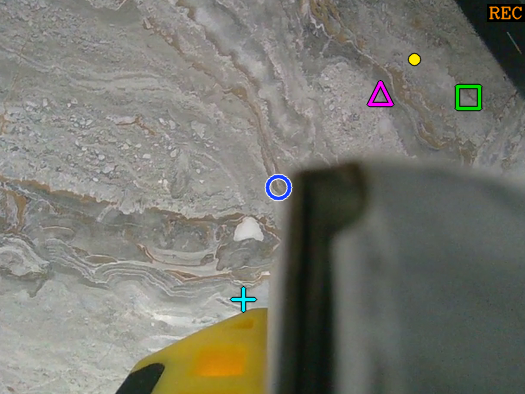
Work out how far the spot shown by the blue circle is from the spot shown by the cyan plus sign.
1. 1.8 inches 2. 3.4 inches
2
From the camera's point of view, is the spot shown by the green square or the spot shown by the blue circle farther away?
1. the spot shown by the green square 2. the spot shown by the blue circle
1
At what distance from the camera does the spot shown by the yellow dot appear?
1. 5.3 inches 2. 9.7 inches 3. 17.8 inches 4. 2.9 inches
2
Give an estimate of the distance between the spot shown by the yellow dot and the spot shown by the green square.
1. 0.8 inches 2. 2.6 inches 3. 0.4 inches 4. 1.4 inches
2
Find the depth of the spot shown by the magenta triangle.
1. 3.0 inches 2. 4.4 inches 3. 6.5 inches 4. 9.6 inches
4
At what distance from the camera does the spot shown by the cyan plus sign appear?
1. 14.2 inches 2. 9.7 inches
2
